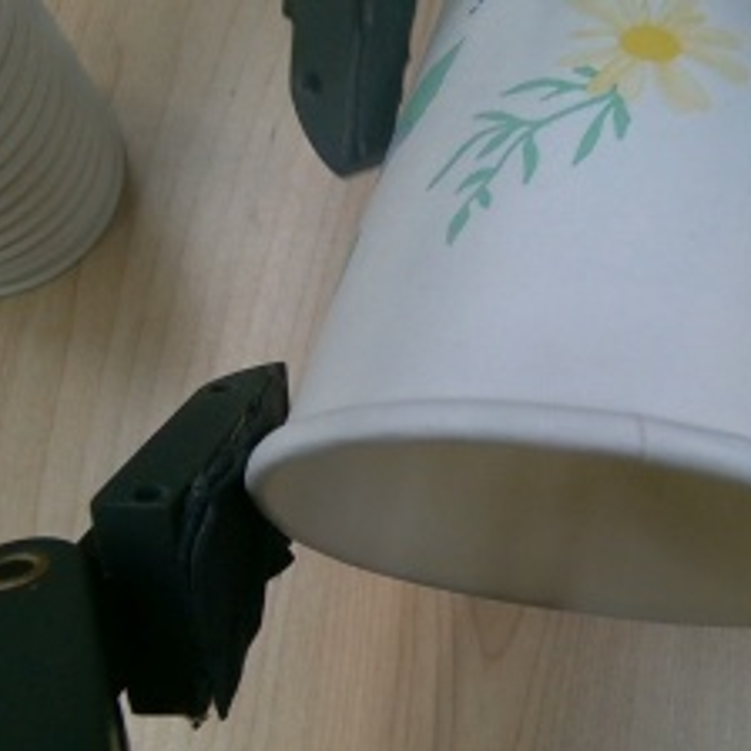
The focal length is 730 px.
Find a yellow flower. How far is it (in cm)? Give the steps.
Position in the image: (662, 38)
Edges: (578, 55), (729, 55)
Apparent size = 729 − 578 = 151 px
Physical size ≈ 1.6 cm
Distance from the camera = focal length × physical size ÷ apparent size = 730 × 1.6 ÷ 151 = 7.7 cm
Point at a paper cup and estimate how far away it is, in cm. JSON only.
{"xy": [578, 437], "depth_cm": 5.4}
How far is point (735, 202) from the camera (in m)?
0.07
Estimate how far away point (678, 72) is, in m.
0.07
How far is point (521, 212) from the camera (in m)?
0.07
